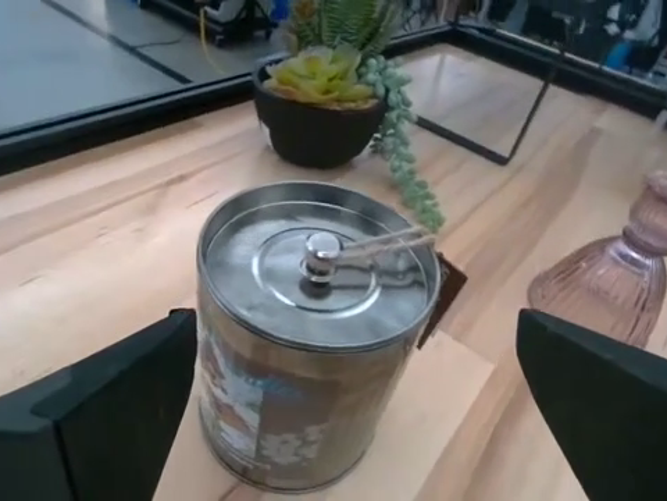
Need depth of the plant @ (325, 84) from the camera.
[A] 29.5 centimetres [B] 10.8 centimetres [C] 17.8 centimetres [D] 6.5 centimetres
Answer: A
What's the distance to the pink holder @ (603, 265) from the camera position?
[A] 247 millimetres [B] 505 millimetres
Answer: A
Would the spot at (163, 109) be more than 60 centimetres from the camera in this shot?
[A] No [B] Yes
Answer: A
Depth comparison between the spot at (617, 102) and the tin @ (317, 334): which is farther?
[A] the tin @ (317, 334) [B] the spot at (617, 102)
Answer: B
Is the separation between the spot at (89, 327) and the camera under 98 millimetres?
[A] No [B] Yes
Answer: A
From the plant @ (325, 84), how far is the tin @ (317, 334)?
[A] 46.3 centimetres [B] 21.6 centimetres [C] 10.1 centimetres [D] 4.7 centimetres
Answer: B
